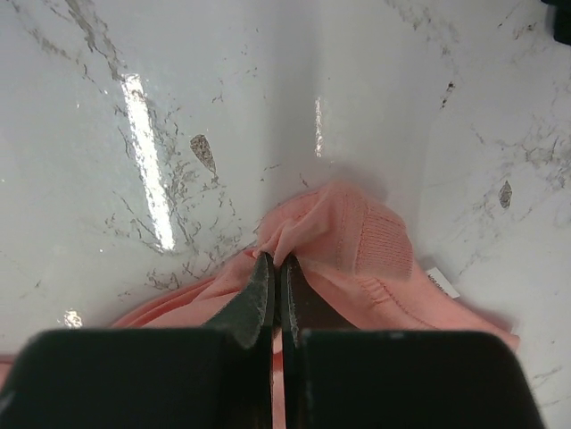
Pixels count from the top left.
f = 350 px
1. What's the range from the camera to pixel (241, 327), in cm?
The depth is 7.7 cm.
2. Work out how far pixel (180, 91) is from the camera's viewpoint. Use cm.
Looks like 12.1 cm.
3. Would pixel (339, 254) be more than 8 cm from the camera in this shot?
yep
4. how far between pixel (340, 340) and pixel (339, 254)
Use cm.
Roughly 11.1 cm in a straight line.
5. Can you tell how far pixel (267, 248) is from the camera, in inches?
Maybe 5.7 in.
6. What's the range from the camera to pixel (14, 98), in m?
Somewhere near 0.119 m.
